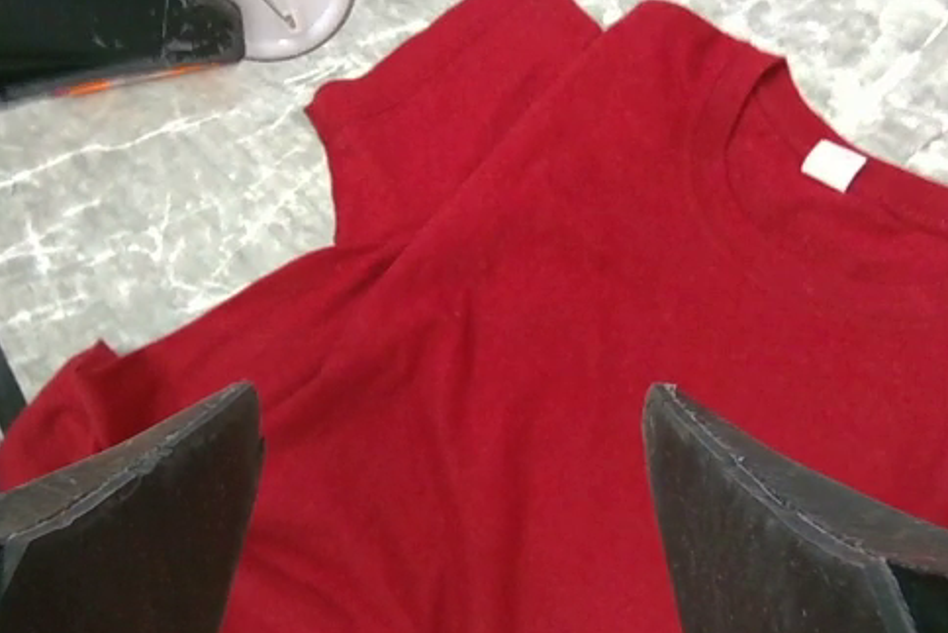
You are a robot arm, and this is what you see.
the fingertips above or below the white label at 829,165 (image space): below
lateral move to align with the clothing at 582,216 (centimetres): right: 6.1
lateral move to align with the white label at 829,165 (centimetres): right: 19.0
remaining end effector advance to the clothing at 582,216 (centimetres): 23.0
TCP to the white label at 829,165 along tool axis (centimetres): 24.0
